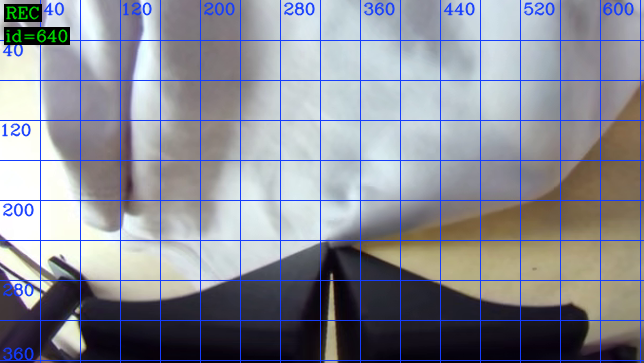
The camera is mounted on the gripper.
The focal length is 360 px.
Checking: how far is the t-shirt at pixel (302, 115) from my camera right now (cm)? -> In camera coordinates, the t-shirt at pixel (302, 115) has a depth of 9.5 cm.
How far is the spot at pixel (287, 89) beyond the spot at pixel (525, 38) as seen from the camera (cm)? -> Compared with the spot at pixel (525, 38), the spot at pixel (287, 89) is farther from the lens by 2.7 cm.
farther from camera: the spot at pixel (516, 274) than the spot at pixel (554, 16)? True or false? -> true
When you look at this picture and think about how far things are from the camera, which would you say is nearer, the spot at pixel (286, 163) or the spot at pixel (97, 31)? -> Of the spot at pixel (286, 163) and the spot at pixel (97, 31), the shallower in depth is the spot at pixel (97, 31).
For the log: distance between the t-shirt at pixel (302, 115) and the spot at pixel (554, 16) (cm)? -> Measured point to point, the t-shirt at pixel (302, 115) and the spot at pixel (554, 16) are 6.7 cm apart.
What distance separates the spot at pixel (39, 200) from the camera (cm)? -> Looking through the camera, the spot at pixel (39, 200) is about 18.4 cm away.
